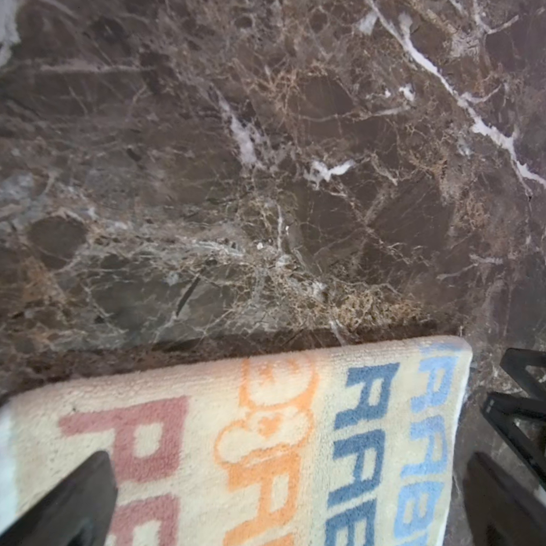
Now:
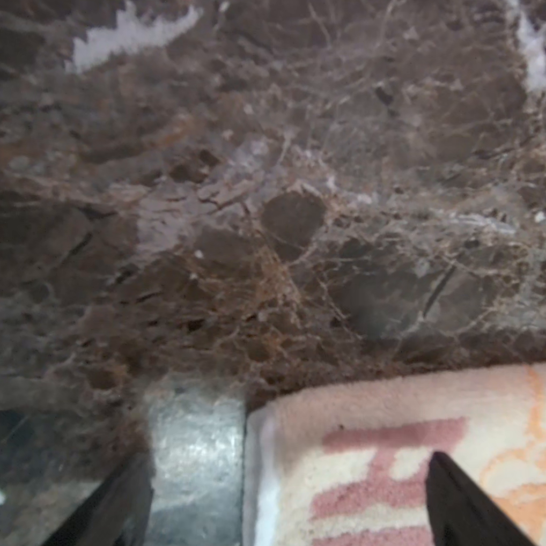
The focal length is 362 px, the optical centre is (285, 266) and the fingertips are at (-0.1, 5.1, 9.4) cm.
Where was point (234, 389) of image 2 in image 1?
[0, 378]
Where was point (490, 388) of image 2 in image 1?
[209, 373]
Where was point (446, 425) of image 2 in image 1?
[170, 403]
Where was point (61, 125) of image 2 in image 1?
out of view
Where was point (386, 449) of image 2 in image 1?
[124, 429]
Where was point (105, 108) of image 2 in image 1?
out of view
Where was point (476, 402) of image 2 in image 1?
[195, 384]
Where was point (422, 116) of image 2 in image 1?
[165, 171]
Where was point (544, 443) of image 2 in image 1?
[260, 414]
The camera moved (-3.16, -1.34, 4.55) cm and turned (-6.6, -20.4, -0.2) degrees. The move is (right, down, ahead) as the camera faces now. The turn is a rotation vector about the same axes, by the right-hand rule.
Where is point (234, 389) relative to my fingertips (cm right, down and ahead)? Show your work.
Match in image 1: (0, 378)
Lens distortion: small
Without the rotation = (0, 378) rotated by (6.6, 20.4, 0.2) degrees = (173, 318)
Shift in y = 318 - 389 = -71 px
Pixels from centre = 318 - 266 = 52 px
Depth = (focal length × move down - pixels from centre × move ahead) / shift = (362 × (-1.34) - 52 × 4.55) / (-71) = (-485.08 - 236.6) / (-71) = -721.68 / (-71) = 10.2 cm
Right of the camera ≈ -1.4 cm
Down from the camera ≈ 3.2 cm
From the fingertips = (right, down, depth) - fingertips = (-1.4, 3.2, 10.2) - (-0.1, 5.1, 9.4) = (-1.3, -1.9, 0.8) cm
Between the fingers? no
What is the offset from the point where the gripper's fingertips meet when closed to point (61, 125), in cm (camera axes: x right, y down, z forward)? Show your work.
Match in image 1: out of view, so can't triangulate
Depth ≈ 7.8 cm
Right of the camera ≈ -4.8 cm
Down from the camera ≈ -2.8 cm
From the fingertips = (right, down, depth) - fingertips = (-4.8, -2.8, 7.8) - (-0.1, 5.1, 9.4) = (-4.7, -7.9, -1.6) cm
Between the fingers? no
